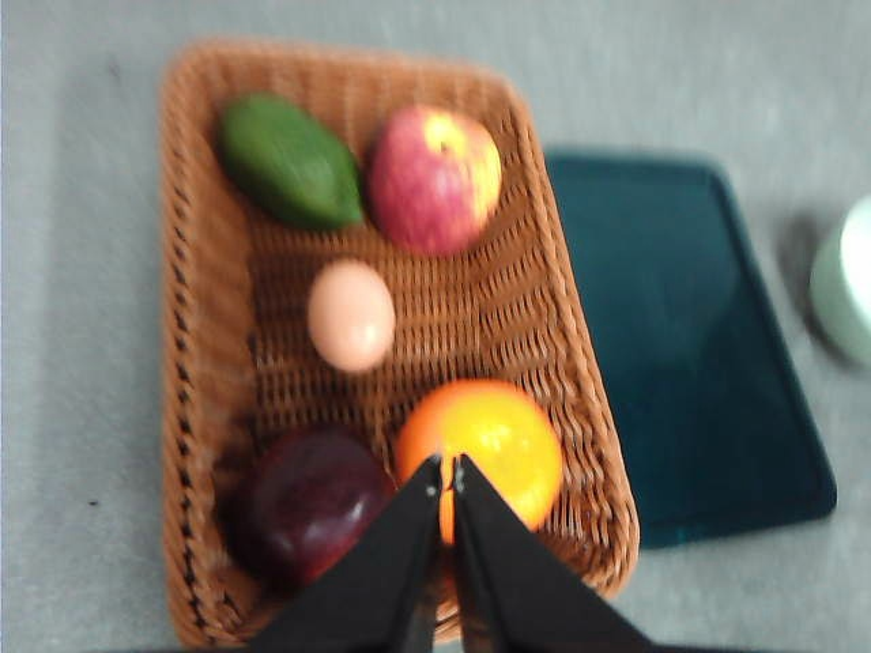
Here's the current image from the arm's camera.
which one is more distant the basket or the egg egg
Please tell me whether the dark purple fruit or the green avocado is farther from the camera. green avocado
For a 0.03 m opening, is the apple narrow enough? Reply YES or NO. NO
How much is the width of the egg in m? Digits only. 0.042
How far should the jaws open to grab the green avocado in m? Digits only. 0.054
